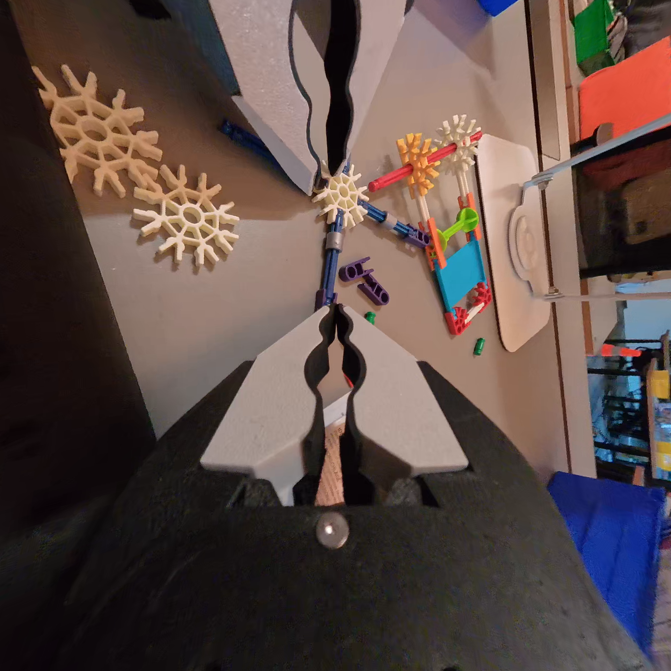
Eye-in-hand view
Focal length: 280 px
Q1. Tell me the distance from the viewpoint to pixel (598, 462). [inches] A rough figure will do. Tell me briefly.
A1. The range from the camera to pixel (598, 462) is 95 inches.

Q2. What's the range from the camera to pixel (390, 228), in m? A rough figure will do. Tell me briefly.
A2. From the viewpoint of this photo, pixel (390, 228) is 0.18 meters away.

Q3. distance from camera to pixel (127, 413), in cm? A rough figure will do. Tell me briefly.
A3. The camera sees pixel (127, 413) at a depth of 9 centimeters.

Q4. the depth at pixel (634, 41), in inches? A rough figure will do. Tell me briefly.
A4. Pixel (634, 41) lies at roughly 59 inches from the camera.

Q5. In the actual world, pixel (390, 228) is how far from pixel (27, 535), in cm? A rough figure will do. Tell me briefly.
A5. As the crow flies, pixel (390, 228) to pixel (27, 535) is 20 centimeters.

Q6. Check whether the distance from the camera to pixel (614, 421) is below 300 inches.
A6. yes

